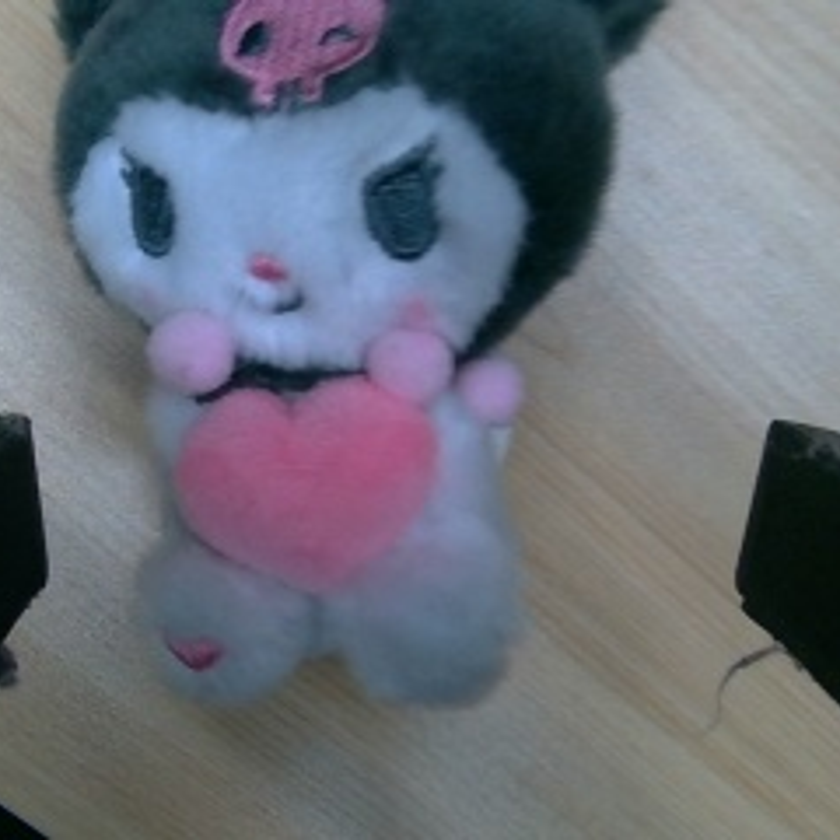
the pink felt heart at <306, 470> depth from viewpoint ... 4 in
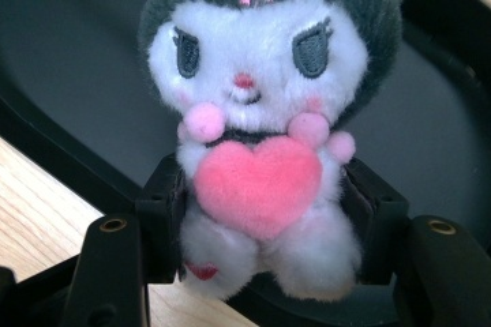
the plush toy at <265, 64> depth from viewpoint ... 2 in
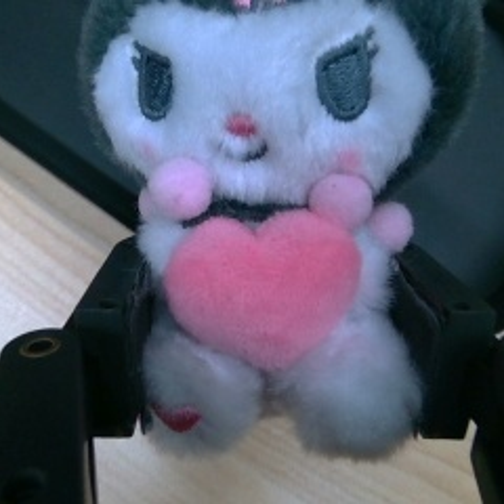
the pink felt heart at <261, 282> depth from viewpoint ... 2 in
